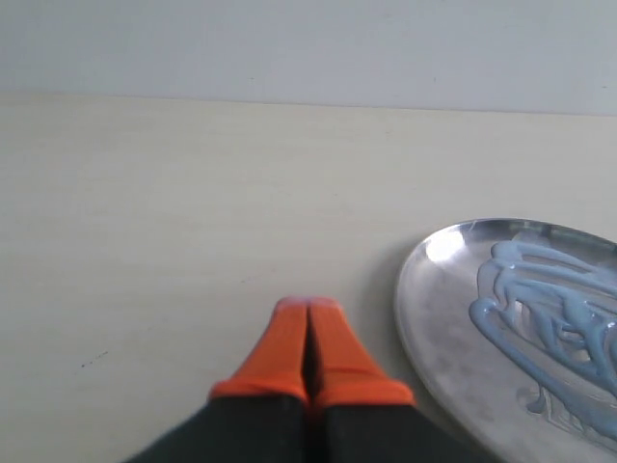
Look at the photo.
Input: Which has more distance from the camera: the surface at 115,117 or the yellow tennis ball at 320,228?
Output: yellow tennis ball not visible
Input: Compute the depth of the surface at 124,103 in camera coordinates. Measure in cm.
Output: 61.2 cm
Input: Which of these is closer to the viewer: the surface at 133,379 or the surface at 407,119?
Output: the surface at 133,379
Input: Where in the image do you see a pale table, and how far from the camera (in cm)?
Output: 144,241, 39.5 cm
